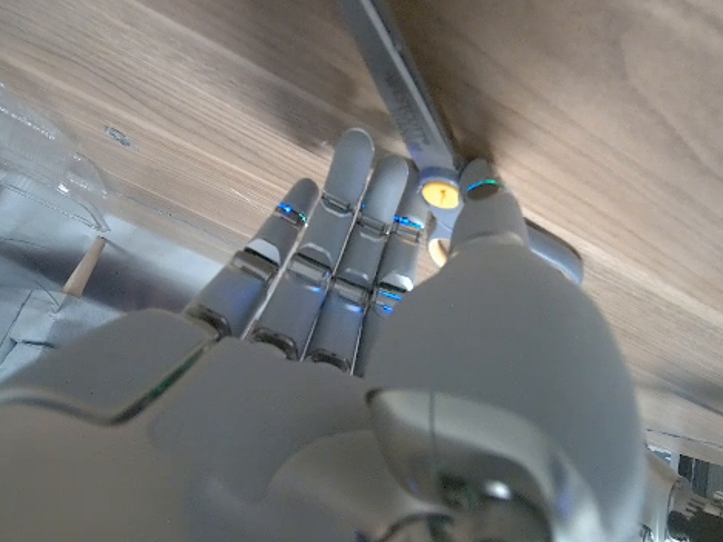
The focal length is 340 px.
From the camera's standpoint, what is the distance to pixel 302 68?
0.133 metres

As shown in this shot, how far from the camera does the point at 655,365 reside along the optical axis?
0.265m

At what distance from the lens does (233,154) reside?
0.743 ft

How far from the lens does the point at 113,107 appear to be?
23.5 centimetres

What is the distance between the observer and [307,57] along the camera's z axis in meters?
0.127

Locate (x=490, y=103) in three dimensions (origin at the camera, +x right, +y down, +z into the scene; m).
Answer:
(0.043, -0.051, 0.112)

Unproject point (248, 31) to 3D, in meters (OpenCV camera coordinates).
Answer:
(-0.040, -0.080, 0.128)

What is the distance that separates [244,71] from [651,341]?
0.290 meters

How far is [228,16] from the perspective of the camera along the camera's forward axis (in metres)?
0.125

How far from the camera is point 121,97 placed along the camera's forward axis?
0.219 m

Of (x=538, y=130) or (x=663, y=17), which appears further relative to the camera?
(x=538, y=130)

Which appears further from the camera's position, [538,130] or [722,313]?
[722,313]

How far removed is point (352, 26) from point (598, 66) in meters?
0.070

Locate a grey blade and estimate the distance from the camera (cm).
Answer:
[392,80], 11.0 cm

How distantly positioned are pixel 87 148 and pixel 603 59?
0.416 meters

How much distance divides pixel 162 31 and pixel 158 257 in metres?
0.658

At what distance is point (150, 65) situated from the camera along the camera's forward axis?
0.571ft

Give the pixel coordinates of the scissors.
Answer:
(435, 191)

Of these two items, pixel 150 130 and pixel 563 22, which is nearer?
pixel 563 22
